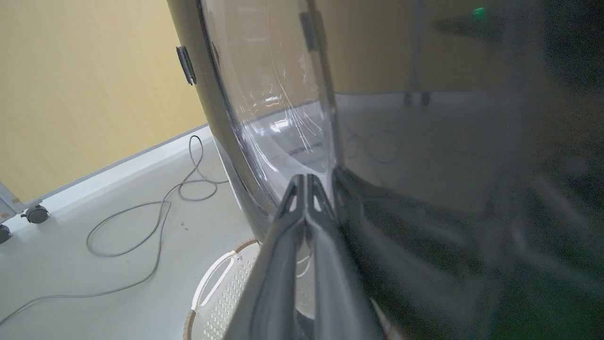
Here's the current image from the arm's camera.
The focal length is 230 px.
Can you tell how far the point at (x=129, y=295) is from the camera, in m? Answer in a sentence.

The point at (x=129, y=295) sits 0.564 m from the camera.

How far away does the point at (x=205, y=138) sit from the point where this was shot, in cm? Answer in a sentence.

The estimated depth of the point at (x=205, y=138) from the camera is 115.3 cm.

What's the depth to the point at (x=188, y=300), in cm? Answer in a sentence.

The distance between the lens and the point at (x=188, y=300) is 54.5 cm.

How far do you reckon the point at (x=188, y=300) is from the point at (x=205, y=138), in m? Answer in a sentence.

Going straight from the point at (x=188, y=300) to the point at (x=205, y=138) covers 0.796 m.

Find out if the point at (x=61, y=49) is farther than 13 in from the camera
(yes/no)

yes

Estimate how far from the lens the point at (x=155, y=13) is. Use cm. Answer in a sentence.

In camera coordinates, the point at (x=155, y=13) has a depth of 80.9 cm.

